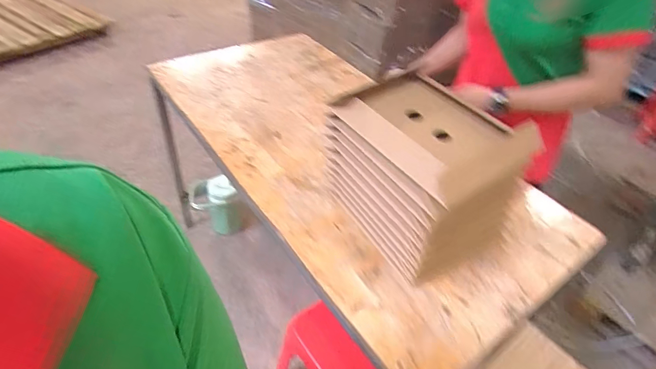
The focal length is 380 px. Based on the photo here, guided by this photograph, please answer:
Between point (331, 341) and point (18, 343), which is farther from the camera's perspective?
point (331, 341)

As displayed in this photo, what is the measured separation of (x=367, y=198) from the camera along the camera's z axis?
765 millimetres

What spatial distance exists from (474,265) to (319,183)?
0.374 metres

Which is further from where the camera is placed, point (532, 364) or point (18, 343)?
point (532, 364)

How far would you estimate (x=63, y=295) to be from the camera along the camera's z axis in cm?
14.7

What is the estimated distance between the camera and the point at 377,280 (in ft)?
2.370

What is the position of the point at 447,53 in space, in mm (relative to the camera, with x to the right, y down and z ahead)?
(413, -454, 1327)

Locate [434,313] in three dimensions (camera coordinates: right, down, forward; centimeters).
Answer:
(18.9, 23.0, 68.5)

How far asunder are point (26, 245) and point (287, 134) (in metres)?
0.907

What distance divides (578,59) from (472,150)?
45.3cm

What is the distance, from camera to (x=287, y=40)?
1.476 meters

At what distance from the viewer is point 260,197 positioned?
2.802 feet

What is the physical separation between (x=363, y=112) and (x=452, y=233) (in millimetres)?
269

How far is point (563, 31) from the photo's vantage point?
2.578 ft

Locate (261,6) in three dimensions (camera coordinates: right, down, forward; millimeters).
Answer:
(-449, -1207, 2604)

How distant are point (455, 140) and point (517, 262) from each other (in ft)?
1.000

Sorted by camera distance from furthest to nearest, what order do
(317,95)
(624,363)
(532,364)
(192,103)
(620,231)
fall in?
(620,231) → (624,363) → (317,95) → (192,103) → (532,364)

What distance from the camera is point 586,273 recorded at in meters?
1.602

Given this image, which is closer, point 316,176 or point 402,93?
point 402,93

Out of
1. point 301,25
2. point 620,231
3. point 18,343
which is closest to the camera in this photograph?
point 18,343

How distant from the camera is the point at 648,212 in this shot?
1.791 meters

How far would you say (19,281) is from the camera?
0.139 metres

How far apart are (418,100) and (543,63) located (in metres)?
0.352
